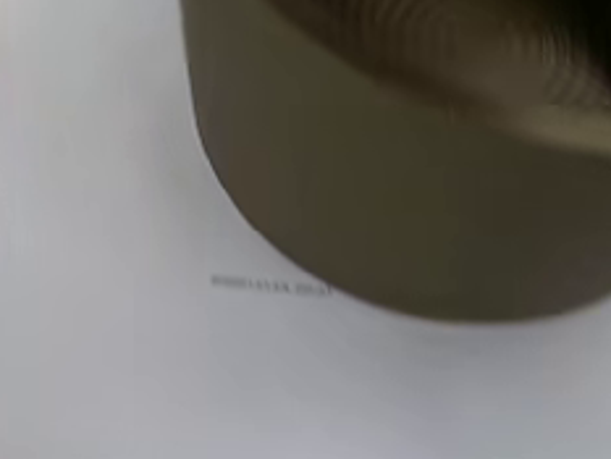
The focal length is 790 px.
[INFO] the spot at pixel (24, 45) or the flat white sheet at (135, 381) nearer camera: the flat white sheet at (135, 381)
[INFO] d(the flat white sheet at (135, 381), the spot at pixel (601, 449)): 146 millimetres
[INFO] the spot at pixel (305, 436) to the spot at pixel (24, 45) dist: 173 millimetres
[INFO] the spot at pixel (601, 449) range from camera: 248 millimetres
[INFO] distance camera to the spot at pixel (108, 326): 250 millimetres
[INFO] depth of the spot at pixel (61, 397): 240 millimetres
